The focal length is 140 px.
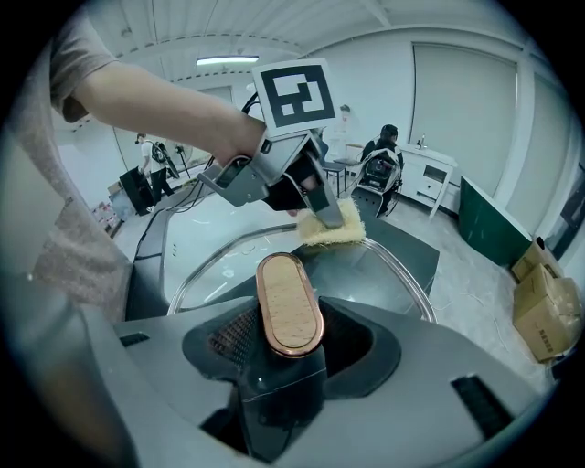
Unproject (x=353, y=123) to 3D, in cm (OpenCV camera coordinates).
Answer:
(110.2, -194.2, 200.6)

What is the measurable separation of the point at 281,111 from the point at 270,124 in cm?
1.4

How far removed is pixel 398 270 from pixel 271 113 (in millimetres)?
231

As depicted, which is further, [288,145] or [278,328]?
[288,145]

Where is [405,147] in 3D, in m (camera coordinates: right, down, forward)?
(1.425, -1.057, 1.292)

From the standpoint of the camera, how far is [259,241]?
0.768 feet

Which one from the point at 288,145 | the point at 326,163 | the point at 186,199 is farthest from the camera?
the point at 326,163

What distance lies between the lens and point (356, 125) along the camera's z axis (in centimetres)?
198.5

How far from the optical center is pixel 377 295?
0.482 ft

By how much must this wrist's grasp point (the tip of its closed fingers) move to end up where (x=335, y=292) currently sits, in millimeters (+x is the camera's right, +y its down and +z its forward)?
(59, 22, 51)

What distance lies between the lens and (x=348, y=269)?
0.179 m

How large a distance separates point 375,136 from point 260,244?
107.44 inches

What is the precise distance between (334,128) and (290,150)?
2.956 m

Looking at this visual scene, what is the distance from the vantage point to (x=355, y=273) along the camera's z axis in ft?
0.569

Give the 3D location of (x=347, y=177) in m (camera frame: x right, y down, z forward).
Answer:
(0.997, -0.963, 2.294)

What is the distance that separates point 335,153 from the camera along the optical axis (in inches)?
95.52

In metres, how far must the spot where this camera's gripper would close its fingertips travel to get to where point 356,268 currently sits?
0.121

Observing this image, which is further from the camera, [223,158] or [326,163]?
[326,163]

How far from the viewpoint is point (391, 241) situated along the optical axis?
20.9cm

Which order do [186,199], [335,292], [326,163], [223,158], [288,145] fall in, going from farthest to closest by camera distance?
[326,163] > [186,199] > [335,292] > [223,158] > [288,145]

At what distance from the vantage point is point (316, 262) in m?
0.192

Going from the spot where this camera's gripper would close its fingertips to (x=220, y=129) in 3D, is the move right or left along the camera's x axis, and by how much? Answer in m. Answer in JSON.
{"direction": "left", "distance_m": 0.061}

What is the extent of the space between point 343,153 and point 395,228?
8.692 feet

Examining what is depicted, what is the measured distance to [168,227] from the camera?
329 millimetres

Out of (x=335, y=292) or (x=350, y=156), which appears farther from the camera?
(x=350, y=156)

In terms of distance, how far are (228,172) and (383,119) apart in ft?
9.031

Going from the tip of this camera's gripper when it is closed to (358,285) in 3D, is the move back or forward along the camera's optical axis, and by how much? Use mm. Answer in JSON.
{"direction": "forward", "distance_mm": 54}
